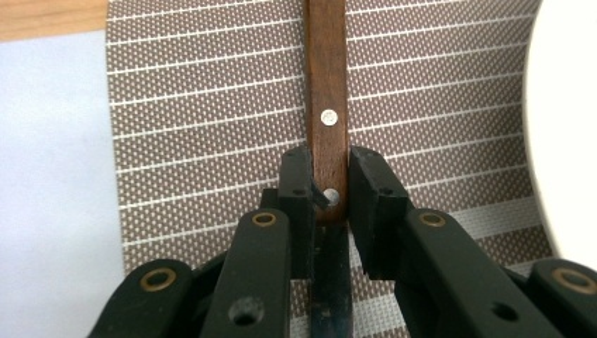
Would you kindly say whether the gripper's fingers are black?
Yes, the gripper's fingers are black.

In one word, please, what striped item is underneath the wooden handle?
Placemat

What's the camera depth reading for point (62,245)? Don't use digits.
Eleven centimetres.

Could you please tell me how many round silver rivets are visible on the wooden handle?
There are two rivets visible on the handle.

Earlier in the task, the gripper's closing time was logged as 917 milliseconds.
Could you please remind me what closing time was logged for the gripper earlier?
917 milliseconds

Is the separation between point (476,75) and the camera under 6 centimetres? Reply YES or NO.
NO.

What's the depth to point (318,176)? Don't use digits.
Ten centimetres.

